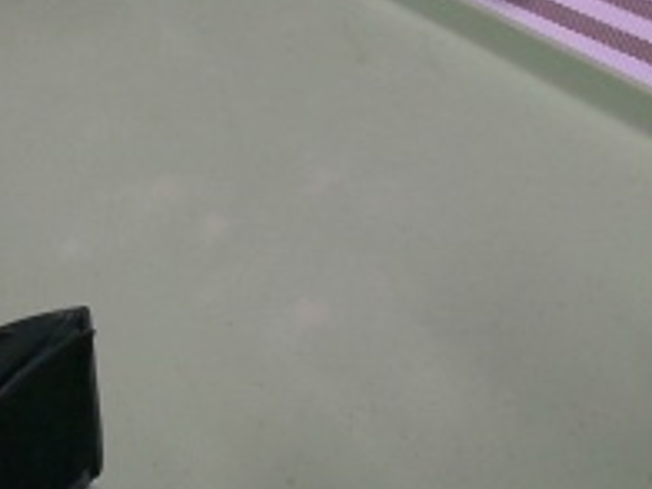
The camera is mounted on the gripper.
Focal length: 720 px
The spot at (590, 387) sits deeper in the scene than the spot at (64, 357), by 79 mm.
For the spot at (590, 8) versus the spot at (34, 474), closer to the camera is the spot at (34, 474).
Out of the spot at (78, 344) and the spot at (533, 151), closest to the camera is the spot at (78, 344).
The distance between the lens and the spot at (570, 400) is 159 mm.
The estimated distance from the spot at (34, 474) to the spot at (590, 8) is 248 mm.
Going straight from the spot at (570, 400) to the spot at (78, 344) covers 115 mm.
The Euclidean distance from the spot at (590, 387) to the spot at (64, 357) measures 121 mm.
